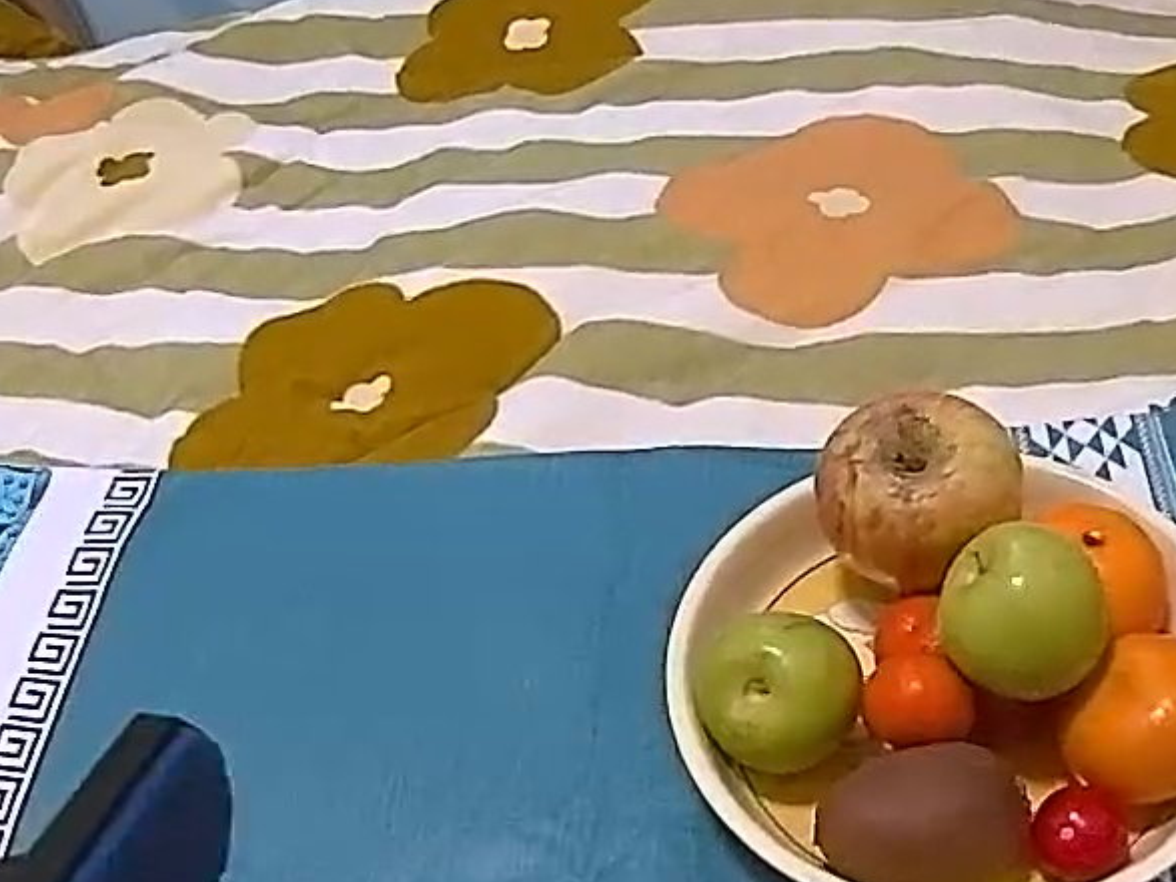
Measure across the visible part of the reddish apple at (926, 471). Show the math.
True size ≈ 7.0 cm
Opposite edges: (833, 549), (992, 417)
Size in pixels = √((992 − 833)² + (549 − 417)²) = 207 px
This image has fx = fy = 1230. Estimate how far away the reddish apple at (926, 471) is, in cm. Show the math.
Distance = focal length × true size ÷ size in pixels = 1230 × 7.0 ÷ 207 = 41.6 cm
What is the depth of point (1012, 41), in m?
1.18
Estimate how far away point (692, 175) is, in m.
1.04
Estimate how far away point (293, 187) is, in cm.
109.2
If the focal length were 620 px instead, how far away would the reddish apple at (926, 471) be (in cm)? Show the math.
Distance = focal length × true size ÷ size in pixels = 620 × 7.0 ÷ 207 = 21.0 cm
